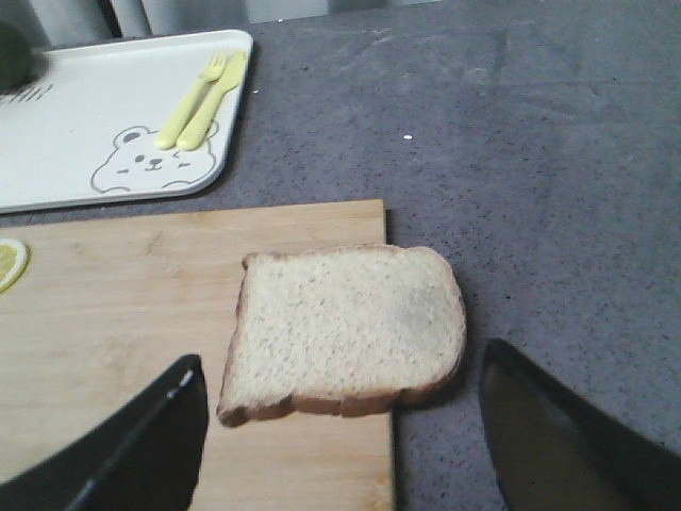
**the depth at the point at (273, 52)? [cm] Round it. Number only.**
59

**Need to know how much deeper the point at (263, 48) is than the point at (301, 187). [cm] Round it. Number only.**
16

**What distance is there between the point at (346, 339) and the point at (169, 164)? [cm] Round it. Number only.**
27

**Say which is more distant from the camera: the point at (347, 316) or the point at (169, 164).**
point at (169, 164)

**I want to know how far the point at (537, 495) is from the camera. [cm] Round it. Number only.**
9

**How far from the camera would you say the point at (346, 339) is? [cm] Round it. Number only.**
30

**Please determine how far apart the point at (263, 48) and the point at (347, 316) are. [cm] Round it. Number only.**
41

